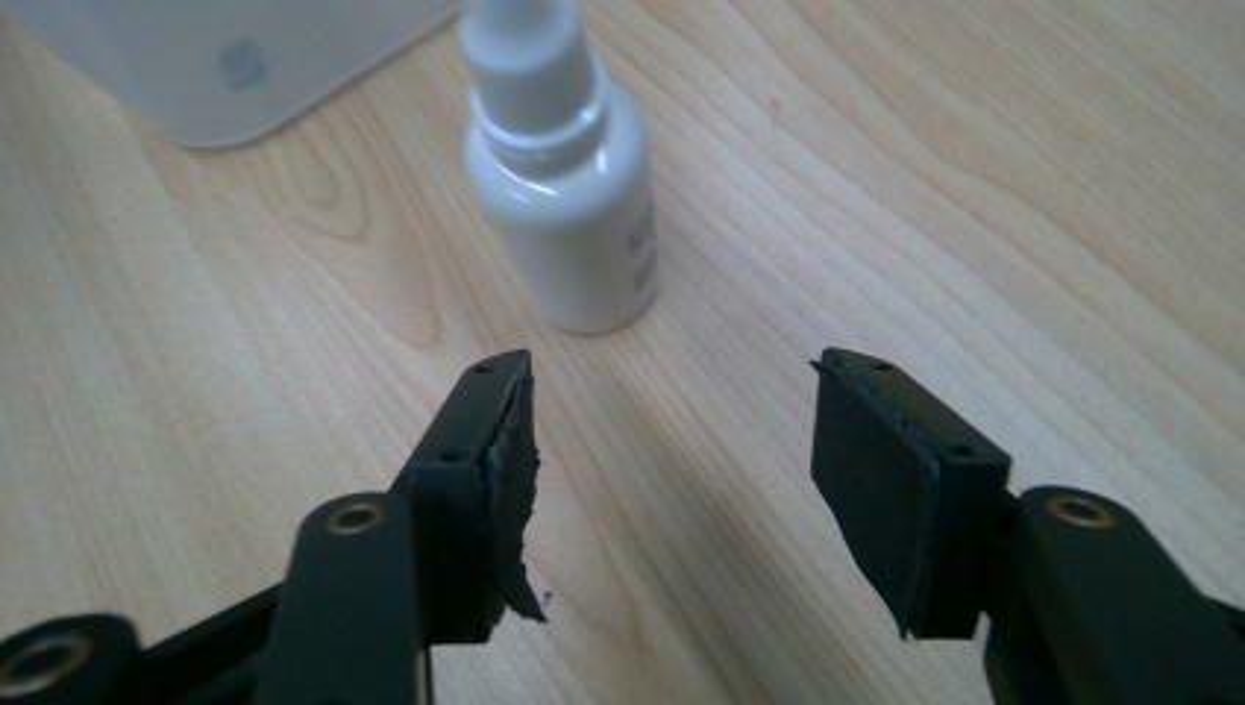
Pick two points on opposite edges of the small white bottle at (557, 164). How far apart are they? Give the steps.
True size ≈ 2.9 cm
Edge pixels: (467, 174), (648, 155)
Apparent size = √((648 − 467)² + (174 − 155)²) = 182 px
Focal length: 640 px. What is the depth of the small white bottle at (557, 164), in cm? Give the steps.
Depth = focal length × true size ÷ apparent size = 640 × 2.9 ÷ 182 = 10.2 cm
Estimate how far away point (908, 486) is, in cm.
7.3
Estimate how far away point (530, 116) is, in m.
0.086
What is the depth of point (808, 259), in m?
0.145
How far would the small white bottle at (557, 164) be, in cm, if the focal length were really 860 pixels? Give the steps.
Depth = focal length × true size ÷ apparent size = 860 × 2.9 ÷ 182 = 13.7 cm
